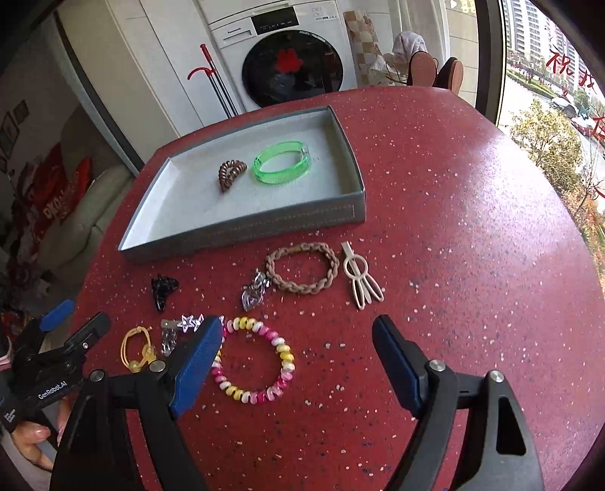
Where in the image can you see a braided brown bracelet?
(303, 268)

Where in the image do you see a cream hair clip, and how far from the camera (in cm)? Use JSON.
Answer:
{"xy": [361, 278], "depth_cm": 17.2}

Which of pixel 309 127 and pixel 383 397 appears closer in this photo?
pixel 383 397

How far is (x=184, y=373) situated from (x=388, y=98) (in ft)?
1.633

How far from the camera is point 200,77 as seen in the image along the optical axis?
33.49 inches

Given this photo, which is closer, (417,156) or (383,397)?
(383,397)

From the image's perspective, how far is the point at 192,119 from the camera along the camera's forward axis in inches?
38.68

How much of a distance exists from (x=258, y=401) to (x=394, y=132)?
1.165 feet

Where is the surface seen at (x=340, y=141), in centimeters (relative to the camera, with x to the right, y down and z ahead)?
(5.4, -14.1, 25.3)

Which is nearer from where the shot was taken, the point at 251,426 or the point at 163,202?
the point at 251,426

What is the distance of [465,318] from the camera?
0.446 ft

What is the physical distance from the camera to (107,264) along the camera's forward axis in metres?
0.295

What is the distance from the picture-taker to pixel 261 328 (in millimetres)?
167

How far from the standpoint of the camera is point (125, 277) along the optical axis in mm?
260

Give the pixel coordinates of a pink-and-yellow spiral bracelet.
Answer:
(253,361)

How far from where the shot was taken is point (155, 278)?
239 mm

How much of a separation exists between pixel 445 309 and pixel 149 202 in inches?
15.37

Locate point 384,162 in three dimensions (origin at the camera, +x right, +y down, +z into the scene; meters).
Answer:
(0.104, -0.113, 0.245)

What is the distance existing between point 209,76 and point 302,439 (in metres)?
1.124

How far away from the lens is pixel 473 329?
129 mm
